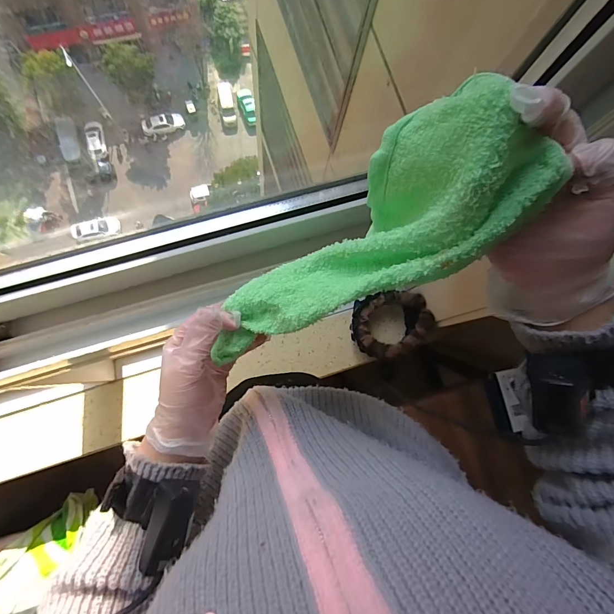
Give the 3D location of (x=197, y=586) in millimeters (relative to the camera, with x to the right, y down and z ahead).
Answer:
(-65, 164, 205)

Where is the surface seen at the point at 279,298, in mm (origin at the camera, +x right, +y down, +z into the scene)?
(-23, -6, 289)

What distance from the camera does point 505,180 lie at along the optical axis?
19.7 cm

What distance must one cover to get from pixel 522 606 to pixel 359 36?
4.458ft

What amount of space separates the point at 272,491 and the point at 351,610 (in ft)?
0.41

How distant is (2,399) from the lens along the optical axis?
2.863 feet

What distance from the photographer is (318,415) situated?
1.209ft

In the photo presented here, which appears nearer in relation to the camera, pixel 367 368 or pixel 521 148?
pixel 521 148

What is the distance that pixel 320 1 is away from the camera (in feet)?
4.41

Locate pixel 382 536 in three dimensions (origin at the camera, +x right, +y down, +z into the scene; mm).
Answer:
(45, 136, 209)

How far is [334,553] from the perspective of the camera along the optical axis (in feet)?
0.67

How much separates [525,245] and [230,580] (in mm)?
273

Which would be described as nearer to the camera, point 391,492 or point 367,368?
point 391,492

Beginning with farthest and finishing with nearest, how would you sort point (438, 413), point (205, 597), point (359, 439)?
point (438, 413), point (359, 439), point (205, 597)

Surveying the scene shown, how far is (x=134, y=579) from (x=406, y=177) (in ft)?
1.19

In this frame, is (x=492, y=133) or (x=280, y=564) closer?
(x=492, y=133)

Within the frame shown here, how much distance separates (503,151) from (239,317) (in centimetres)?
22.3

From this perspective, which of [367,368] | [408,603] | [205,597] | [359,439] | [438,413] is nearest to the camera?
[408,603]

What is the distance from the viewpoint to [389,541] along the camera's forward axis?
0.20m

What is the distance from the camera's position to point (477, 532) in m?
0.21

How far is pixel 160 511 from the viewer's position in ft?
0.90

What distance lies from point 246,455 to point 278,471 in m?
0.03

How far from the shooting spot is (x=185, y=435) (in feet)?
1.01
